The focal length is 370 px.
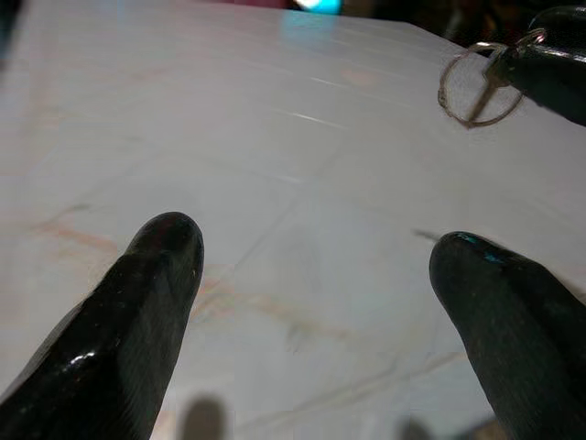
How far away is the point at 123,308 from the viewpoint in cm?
6.2

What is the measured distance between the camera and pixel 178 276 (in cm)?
8.1

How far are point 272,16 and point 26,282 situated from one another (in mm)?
823

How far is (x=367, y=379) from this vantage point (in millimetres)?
155

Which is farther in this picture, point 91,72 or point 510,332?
point 91,72

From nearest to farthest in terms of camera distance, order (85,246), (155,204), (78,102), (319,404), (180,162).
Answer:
(319,404), (85,246), (155,204), (180,162), (78,102)

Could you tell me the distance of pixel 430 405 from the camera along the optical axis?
149mm

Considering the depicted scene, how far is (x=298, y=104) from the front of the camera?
0.362 m

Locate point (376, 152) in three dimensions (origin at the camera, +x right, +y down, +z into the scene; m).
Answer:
(0.068, -0.057, 0.308)

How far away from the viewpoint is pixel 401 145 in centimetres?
32.6

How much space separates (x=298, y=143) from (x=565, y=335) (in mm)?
258

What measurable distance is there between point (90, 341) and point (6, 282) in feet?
0.473

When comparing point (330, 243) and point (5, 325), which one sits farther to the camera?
point (330, 243)

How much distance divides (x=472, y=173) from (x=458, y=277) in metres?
0.245

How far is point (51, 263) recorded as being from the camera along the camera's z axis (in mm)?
174

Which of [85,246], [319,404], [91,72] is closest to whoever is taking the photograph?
[319,404]

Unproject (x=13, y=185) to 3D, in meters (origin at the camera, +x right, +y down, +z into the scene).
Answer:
(-0.163, -0.020, 0.211)

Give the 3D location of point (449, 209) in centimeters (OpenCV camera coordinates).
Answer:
(10.8, -0.8, 25.9)

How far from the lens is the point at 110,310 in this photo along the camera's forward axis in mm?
61

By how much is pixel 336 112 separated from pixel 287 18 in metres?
0.592

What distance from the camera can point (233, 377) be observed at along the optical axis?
147 mm

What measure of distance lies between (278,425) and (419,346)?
0.243 feet

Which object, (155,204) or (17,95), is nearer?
(155,204)
